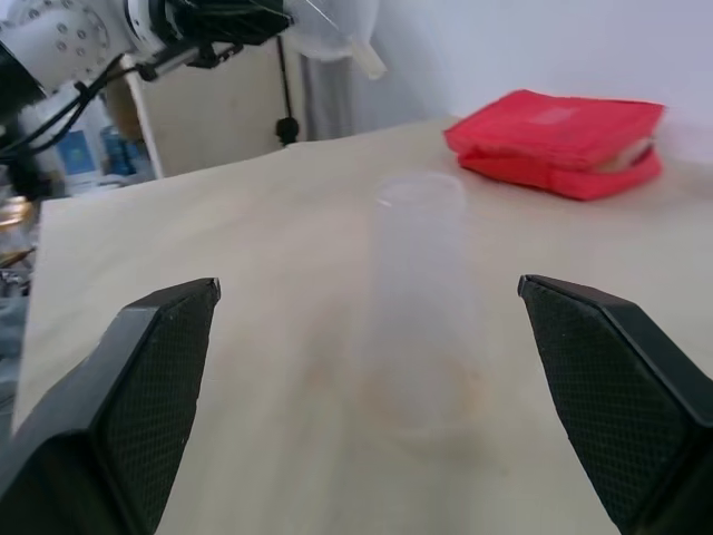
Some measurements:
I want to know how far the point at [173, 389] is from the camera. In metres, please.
0.073 m.

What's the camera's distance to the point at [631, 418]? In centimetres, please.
6.5 cm.

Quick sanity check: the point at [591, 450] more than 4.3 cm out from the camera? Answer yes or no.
Yes.

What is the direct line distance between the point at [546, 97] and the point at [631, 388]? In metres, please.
0.721 m.

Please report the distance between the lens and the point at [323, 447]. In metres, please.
0.236 m.

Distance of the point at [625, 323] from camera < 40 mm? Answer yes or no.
No.

